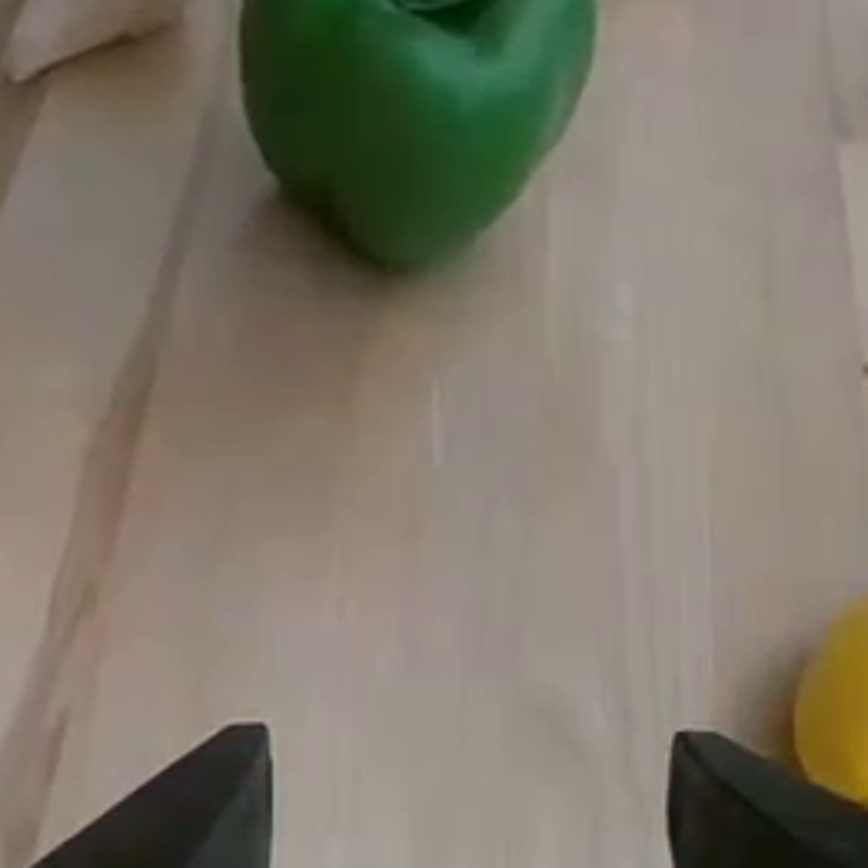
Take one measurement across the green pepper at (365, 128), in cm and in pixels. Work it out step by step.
Real size ~ 7.3 cm
Edges: (251, 128), (563, 128)
Size in the image = 563 - 251 = 312 px
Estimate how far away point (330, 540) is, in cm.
24.5
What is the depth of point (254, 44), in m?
0.239
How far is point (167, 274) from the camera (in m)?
0.269
